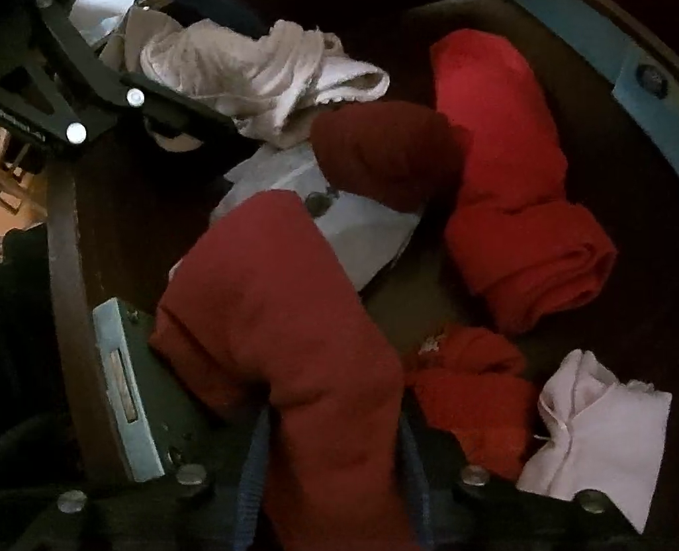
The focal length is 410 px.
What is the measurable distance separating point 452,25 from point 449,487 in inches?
10.35

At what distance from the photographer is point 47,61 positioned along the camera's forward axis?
9.7 centimetres

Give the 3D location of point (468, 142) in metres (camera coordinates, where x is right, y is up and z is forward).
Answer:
(0.048, 0.050, 0.141)

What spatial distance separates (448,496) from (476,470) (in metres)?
0.010

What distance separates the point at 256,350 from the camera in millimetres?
93

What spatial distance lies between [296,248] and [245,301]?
0.018m

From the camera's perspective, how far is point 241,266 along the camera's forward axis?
0.095m

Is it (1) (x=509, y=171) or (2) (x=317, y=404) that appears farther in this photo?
(1) (x=509, y=171)

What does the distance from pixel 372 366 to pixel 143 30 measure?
0.180 meters

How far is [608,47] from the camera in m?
0.179

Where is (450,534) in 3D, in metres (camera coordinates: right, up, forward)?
(0.020, -0.046, 0.059)

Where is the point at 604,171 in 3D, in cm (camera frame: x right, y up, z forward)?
(13.7, 5.5, 17.2)

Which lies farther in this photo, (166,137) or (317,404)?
(166,137)

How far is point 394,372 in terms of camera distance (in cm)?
9.5

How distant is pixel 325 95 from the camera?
15.4 centimetres

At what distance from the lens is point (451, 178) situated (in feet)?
0.460

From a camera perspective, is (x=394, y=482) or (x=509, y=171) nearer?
(x=394, y=482)

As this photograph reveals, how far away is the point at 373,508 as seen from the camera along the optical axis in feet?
0.287

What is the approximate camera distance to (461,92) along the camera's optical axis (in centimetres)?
14.9

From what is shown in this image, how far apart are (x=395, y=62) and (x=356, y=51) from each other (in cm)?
2.7

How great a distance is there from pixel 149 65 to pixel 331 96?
85 mm
